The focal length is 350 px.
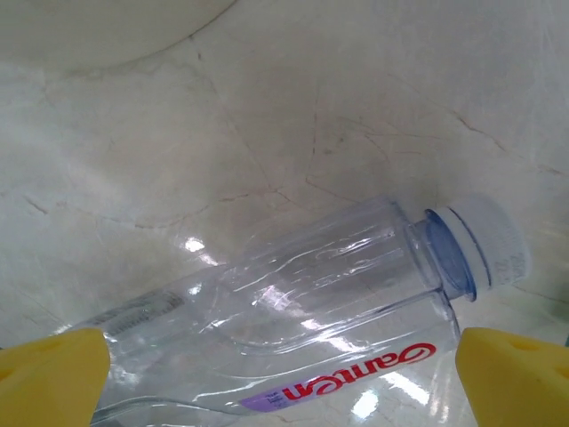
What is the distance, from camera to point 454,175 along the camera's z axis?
13.9cm

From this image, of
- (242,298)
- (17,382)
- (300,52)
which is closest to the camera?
(17,382)

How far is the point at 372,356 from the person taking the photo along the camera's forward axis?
0.103 m

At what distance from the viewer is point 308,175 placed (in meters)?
0.145

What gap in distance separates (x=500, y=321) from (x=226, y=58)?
16.0 cm

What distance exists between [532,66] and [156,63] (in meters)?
0.145

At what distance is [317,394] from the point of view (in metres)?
0.109

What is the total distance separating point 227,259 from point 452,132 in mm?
107

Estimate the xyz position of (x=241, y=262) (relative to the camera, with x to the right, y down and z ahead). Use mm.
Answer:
(-17, 21, 155)

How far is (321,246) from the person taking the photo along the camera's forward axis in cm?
15.0

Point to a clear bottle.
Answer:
(311, 285)

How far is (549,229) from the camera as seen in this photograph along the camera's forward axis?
0.140m

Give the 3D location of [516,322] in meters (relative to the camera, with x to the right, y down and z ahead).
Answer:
(0.102, 0.046, 0.148)

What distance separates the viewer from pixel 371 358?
4.06 inches

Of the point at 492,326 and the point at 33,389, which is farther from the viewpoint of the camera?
the point at 492,326

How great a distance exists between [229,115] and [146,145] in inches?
1.52

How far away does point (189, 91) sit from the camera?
142 mm

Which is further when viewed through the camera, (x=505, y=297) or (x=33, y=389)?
(x=505, y=297)
